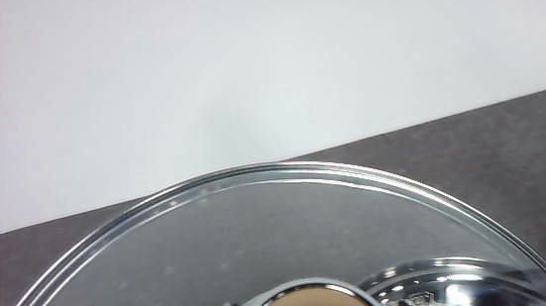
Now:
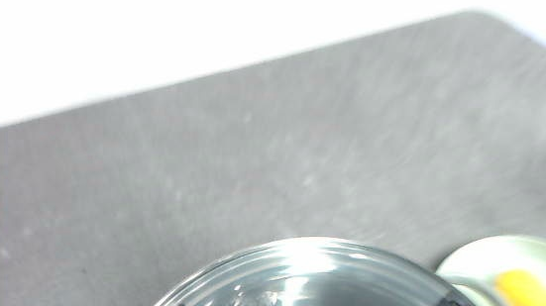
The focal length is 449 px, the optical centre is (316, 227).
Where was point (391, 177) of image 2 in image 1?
[535, 220]
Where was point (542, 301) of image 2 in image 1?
out of view
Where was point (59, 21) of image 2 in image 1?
[269, 103]
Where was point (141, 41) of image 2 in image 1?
[322, 115]
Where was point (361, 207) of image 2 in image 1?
hidden
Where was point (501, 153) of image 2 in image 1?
out of view
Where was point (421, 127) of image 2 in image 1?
out of view
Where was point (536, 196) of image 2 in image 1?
out of view
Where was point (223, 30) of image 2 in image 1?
[385, 103]
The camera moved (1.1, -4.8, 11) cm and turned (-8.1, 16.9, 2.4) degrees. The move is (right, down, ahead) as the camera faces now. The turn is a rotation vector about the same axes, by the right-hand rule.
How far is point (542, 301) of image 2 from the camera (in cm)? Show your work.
In image 1: out of view, so can't triangulate
Depth: about 43.4 cm
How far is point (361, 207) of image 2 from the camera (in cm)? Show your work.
In image 1: hidden, so can't triangulate
Depth: about 53.7 cm
